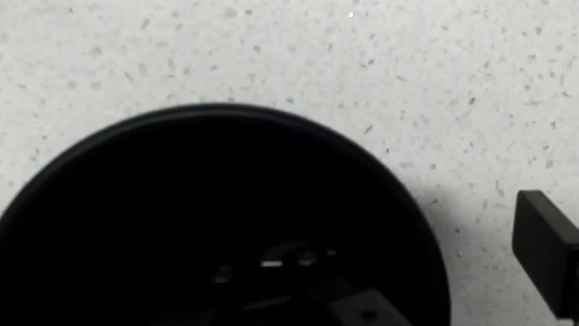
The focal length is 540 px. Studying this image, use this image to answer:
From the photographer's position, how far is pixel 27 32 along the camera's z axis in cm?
18.5

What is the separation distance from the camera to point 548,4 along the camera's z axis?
0.190m

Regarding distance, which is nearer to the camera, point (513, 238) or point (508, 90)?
point (513, 238)

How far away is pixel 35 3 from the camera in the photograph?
0.183 meters

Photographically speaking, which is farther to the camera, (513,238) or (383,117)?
(383,117)

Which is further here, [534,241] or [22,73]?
[22,73]

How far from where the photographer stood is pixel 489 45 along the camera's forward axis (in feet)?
0.631

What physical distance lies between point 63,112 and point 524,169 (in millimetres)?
169

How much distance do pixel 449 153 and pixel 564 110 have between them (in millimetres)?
47

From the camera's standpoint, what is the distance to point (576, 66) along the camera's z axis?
0.641ft

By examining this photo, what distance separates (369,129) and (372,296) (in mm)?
103

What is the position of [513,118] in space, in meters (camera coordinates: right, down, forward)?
(0.084, -0.017, 0.198)

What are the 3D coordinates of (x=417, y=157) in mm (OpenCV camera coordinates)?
(48, -2, 199)

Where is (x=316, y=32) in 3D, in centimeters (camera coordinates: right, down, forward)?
(1.0, -4.5, 18.9)

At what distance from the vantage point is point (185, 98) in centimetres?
19.2

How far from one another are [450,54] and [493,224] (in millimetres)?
68

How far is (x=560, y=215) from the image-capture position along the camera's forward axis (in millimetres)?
143

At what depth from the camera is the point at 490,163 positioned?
7.92 inches

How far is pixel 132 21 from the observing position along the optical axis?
186 mm

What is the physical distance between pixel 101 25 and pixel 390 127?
0.105 meters
